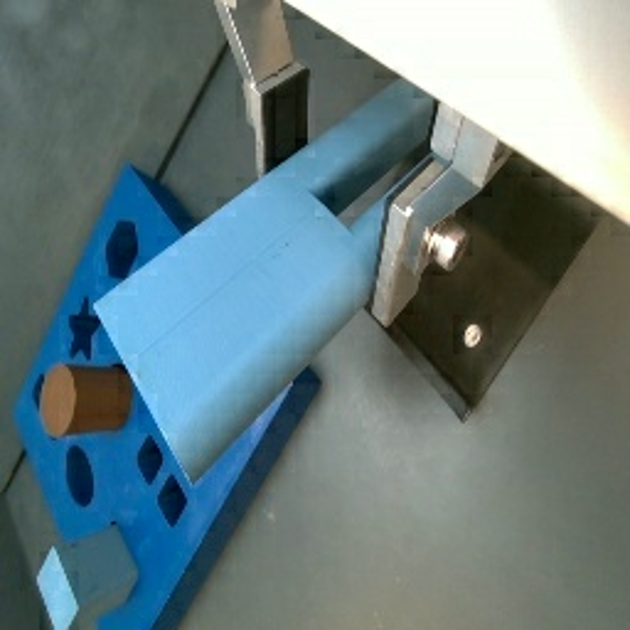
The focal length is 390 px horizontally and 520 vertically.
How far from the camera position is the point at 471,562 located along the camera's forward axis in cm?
24.6

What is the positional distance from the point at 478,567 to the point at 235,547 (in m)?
0.19

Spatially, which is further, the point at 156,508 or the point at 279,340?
the point at 156,508

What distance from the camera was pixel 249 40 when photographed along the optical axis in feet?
0.44

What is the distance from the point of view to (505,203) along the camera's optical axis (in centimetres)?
23.6

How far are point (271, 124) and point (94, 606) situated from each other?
0.907 ft

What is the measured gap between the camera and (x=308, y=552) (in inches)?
11.55

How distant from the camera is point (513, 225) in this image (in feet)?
0.78

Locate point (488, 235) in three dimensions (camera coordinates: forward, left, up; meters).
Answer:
(0.253, -0.119, 0.041)

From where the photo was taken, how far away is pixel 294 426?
30.4 cm

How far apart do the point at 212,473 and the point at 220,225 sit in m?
0.18

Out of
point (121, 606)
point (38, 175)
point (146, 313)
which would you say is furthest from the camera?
point (38, 175)

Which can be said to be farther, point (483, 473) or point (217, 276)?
point (483, 473)

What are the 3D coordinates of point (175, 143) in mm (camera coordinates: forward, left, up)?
(394, 135, 134)

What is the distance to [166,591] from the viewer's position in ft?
0.94

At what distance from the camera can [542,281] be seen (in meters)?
0.24

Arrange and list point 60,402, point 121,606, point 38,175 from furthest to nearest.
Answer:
1. point 38,175
2. point 121,606
3. point 60,402

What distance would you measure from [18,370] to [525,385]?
1.611ft

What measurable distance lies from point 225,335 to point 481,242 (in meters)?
0.20

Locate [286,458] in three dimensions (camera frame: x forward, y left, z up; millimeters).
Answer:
(309, 17, -85)

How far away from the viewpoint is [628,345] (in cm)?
22.2

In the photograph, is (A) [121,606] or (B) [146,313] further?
(A) [121,606]

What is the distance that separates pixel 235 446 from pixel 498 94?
0.800 ft
